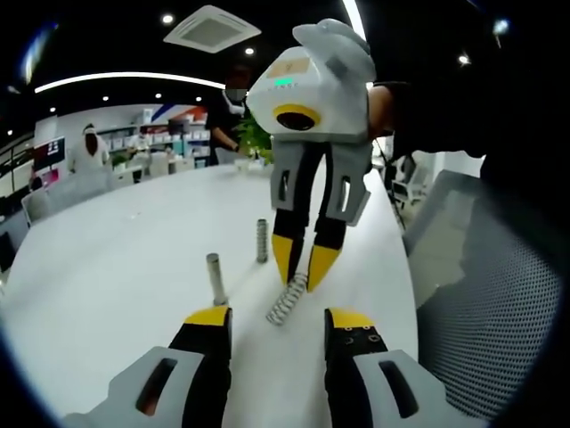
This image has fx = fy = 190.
Estimate the distance between the camera and the short bare silver metal pin near (214, 279). It's roughly 15.7 cm from the lens.
Camera-to-point (253, 236) range? 31.9 cm from the camera.
From this vantage point, how far off is point (187, 122)? About 360.9 cm from the camera.
